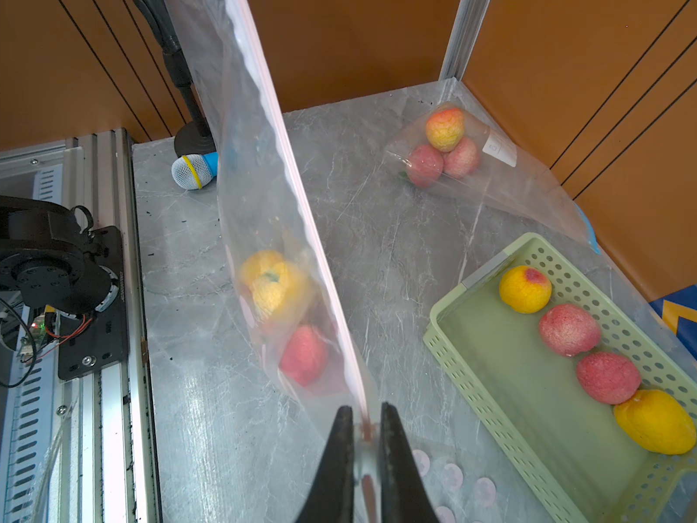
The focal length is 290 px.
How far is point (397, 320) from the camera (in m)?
0.422
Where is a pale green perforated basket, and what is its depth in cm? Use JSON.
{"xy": [593, 476], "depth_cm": 35.1}
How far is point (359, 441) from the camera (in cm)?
8.6
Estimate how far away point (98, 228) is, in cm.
44.9
